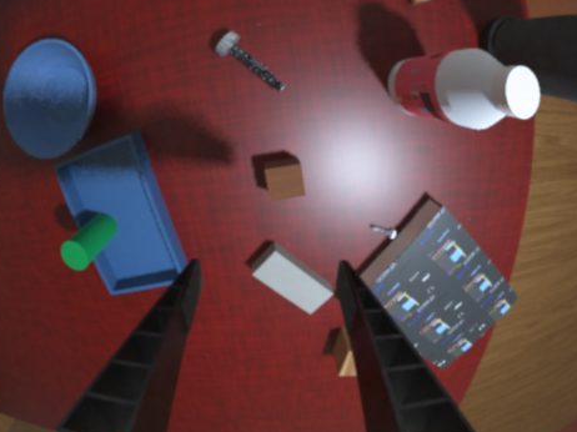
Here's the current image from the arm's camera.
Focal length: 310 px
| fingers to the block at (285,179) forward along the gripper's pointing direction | 4.8 in |
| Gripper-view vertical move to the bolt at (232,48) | Up |
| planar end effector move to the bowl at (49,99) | Left 9.1 in, up 3.7 in |
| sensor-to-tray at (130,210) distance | 12.1 in |
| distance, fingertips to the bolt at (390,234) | 7.8 in |
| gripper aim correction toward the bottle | Right 4.7 in, up 4.0 in |
